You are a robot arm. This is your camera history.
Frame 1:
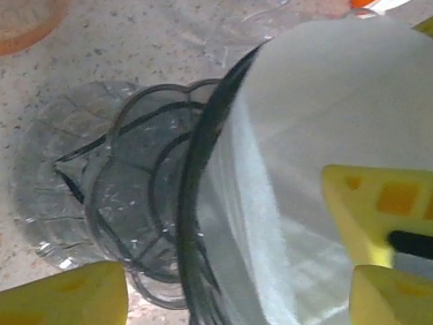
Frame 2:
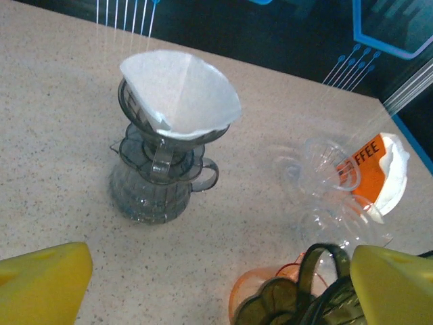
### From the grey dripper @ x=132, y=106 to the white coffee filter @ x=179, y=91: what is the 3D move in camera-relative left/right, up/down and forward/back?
right by 2.9 cm / up by 2.9 cm / forward by 6.3 cm

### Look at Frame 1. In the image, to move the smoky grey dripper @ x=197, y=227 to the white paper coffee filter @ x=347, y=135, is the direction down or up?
up

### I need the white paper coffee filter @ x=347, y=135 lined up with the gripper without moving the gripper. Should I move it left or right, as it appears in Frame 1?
left

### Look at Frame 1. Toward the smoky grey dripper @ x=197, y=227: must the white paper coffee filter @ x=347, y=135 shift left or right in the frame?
left

